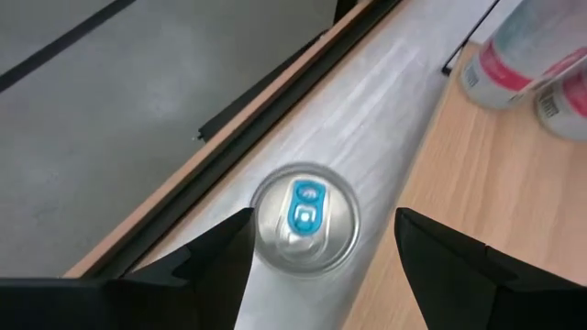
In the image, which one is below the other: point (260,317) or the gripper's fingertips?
Point (260,317) appears below the gripper's fingertips in the image.
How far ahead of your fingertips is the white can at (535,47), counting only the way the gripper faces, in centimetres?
About 12.0 centimetres, forward only.
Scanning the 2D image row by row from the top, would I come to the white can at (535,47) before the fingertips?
Yes.
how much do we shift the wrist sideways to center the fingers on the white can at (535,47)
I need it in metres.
Around 0.152 metres right.
